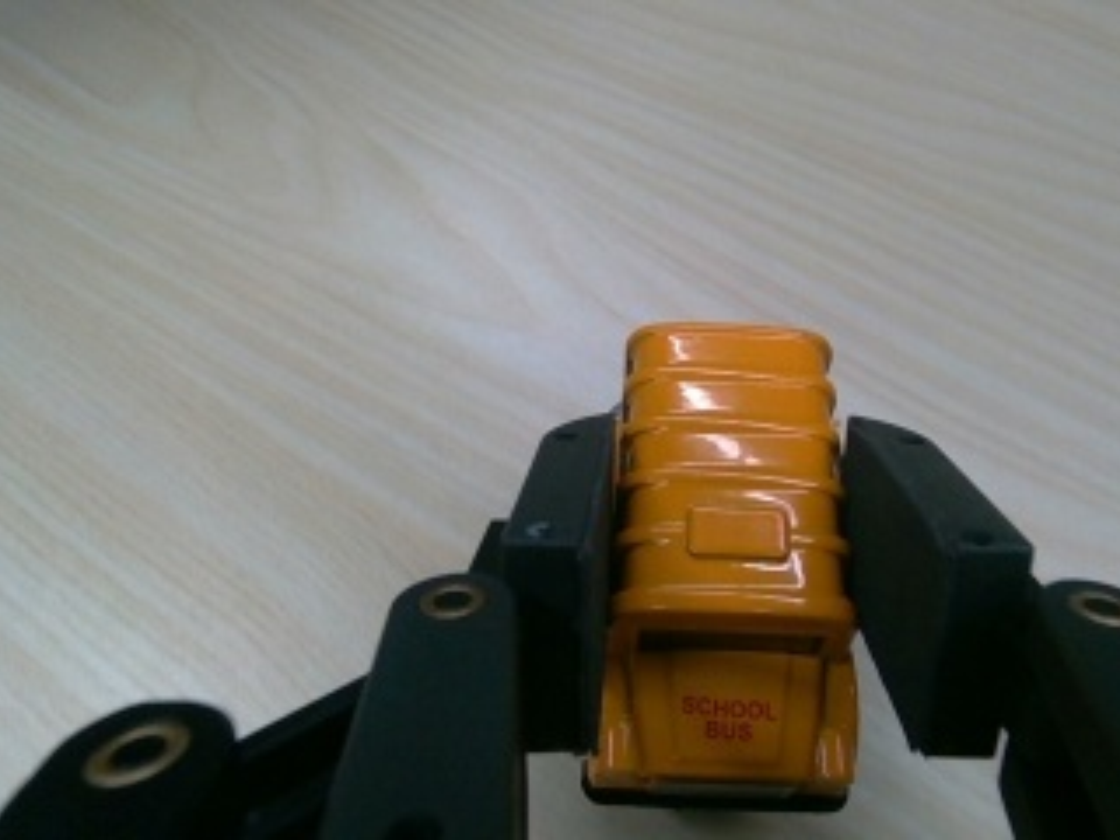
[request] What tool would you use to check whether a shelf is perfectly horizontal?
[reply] A spirit level
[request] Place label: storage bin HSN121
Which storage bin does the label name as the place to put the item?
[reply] The label names storage bin HSN121.
[request] Can you estimate how long the glossy orange-yellow toy bus located at x=726, y=579 is in cm? Reply in plain English.
[reply] Best guess, 5.7 centimeters.
[request] Does a 5 centimeters opening suffice to grasp the glossy orange-yellow toy bus located at x=726, y=579 across its width?
[reply] yes
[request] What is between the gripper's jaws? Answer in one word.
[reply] Bus
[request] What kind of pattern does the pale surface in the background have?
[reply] It has a streaky wood-grain pattern.
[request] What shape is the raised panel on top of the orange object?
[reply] It is a rectangle with rounded corners.
